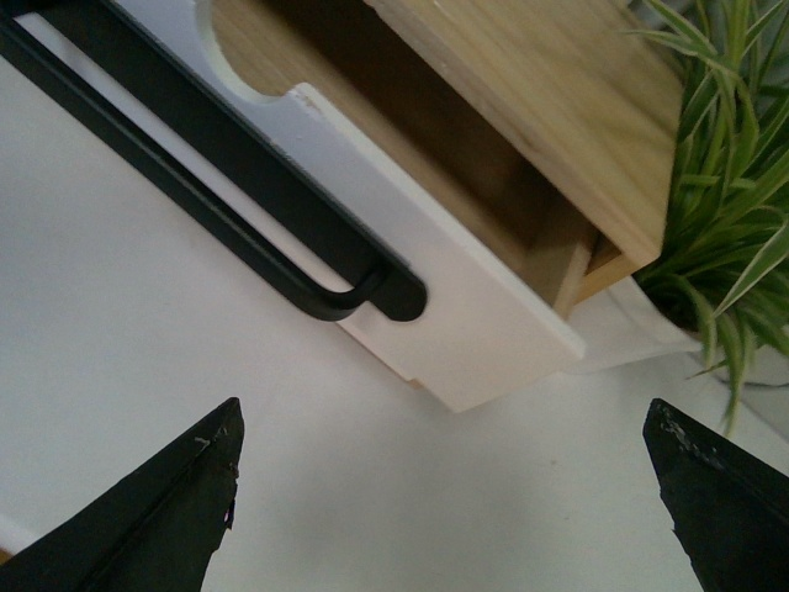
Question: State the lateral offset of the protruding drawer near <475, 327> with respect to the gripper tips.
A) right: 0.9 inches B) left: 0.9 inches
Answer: A

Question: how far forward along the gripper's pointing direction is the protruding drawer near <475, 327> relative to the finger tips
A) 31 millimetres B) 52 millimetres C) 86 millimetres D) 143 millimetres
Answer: C

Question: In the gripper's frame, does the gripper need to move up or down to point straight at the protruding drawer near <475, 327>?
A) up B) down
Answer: B

